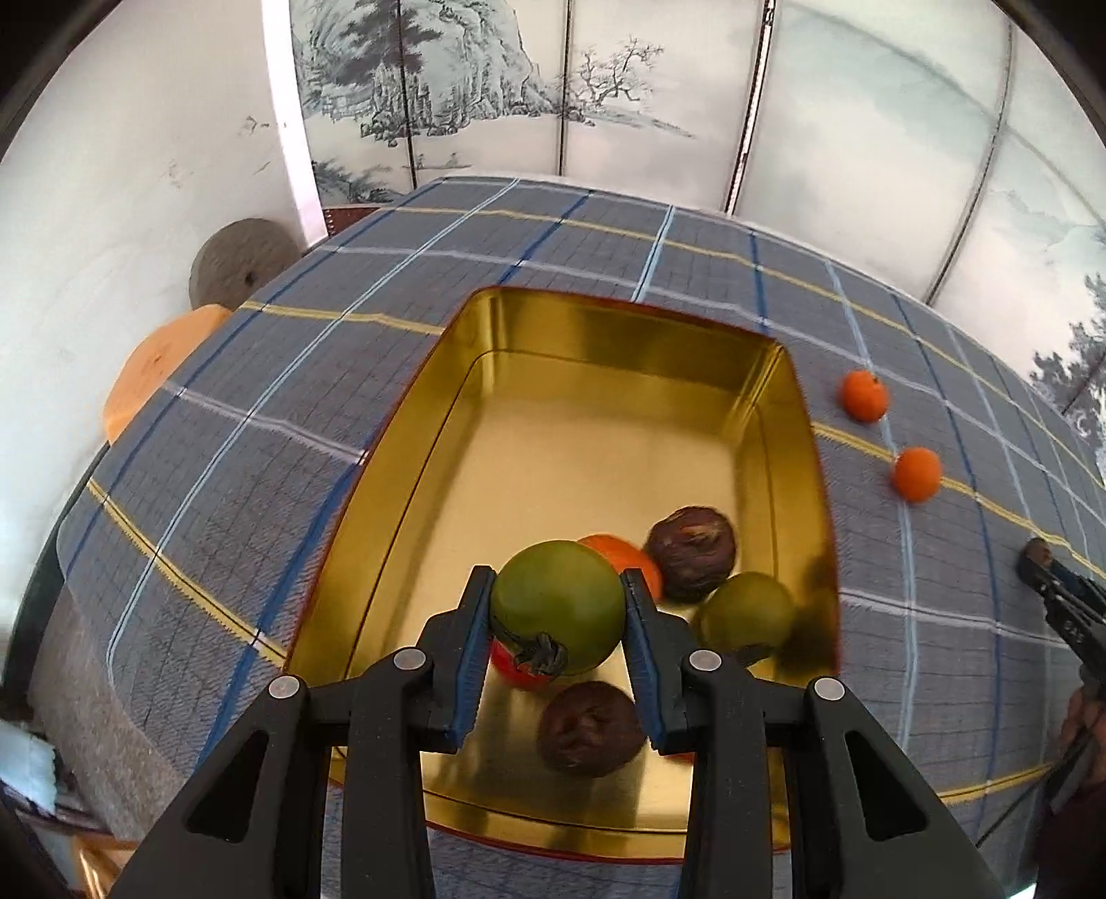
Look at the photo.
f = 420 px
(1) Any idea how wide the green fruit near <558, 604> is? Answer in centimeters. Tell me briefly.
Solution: The green fruit near <558, 604> has a width of 3 cm.
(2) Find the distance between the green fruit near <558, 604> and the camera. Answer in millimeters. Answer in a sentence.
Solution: Seen from the camera, the green fruit near <558, 604> lies at a depth of 92 mm.
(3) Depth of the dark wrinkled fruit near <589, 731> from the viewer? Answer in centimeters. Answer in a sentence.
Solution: The distance from the camera to the dark wrinkled fruit near <589, 731> is 12 cm.
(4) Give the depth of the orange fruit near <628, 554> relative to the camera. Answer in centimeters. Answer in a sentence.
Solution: From the lens, the orange fruit near <628, 554> is about 15 cm away.
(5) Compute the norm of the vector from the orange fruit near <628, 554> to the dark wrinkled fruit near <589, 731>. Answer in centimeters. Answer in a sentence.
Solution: Between the orange fruit near <628, 554> and the dark wrinkled fruit near <589, 731>, the distance is 6 cm.
